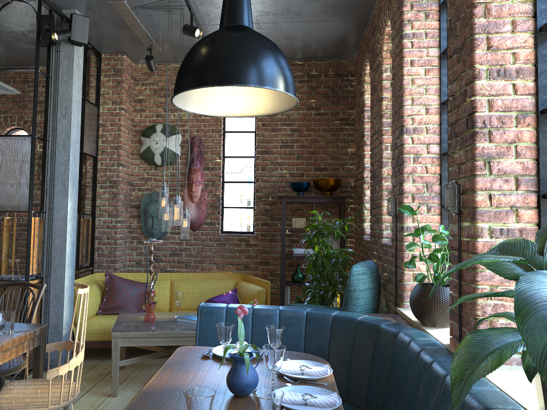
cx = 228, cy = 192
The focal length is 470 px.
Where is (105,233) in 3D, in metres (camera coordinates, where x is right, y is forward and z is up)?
(-1.42, 5.42, -0.46)

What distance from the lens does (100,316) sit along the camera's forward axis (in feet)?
15.5

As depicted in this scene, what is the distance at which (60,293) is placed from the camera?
4245 mm

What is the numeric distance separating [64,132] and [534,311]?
4009 millimetres

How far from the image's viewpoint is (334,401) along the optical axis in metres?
1.80

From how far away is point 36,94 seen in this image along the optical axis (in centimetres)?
414

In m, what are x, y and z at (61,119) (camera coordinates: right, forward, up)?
(-1.55, 4.35, 0.67)

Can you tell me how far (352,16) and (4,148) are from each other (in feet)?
11.2

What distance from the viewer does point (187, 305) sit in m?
5.22

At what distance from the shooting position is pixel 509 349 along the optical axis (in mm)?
1218

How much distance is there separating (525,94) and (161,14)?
3408 millimetres

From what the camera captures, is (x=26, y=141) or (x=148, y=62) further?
(x=148, y=62)

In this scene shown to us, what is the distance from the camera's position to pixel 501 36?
77.1 inches

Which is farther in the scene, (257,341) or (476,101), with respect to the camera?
(257,341)

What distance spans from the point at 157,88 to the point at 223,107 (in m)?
3.83

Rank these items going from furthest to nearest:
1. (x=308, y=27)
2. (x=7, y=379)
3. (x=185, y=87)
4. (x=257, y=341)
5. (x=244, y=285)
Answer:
(x=244, y=285) > (x=308, y=27) > (x=7, y=379) > (x=257, y=341) > (x=185, y=87)

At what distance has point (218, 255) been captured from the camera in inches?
221

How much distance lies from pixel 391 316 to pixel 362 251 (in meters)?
1.82

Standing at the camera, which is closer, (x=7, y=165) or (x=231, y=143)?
(x=7, y=165)

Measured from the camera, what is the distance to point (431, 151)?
314 centimetres

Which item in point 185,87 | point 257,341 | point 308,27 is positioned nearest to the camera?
point 185,87

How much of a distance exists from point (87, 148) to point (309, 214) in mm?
2633

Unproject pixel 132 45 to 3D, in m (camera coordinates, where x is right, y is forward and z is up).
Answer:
(-1.09, 5.27, 1.66)
